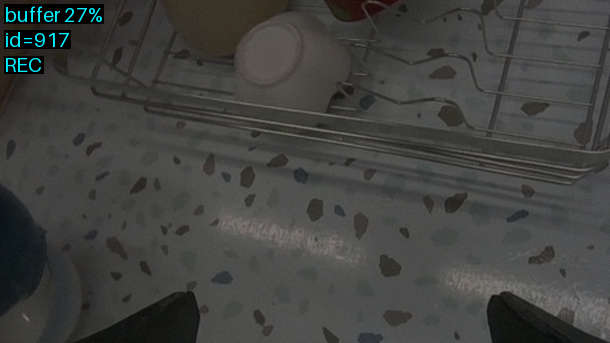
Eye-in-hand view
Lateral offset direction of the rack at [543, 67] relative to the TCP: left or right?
right
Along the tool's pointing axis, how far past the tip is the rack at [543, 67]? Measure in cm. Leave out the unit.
26.8
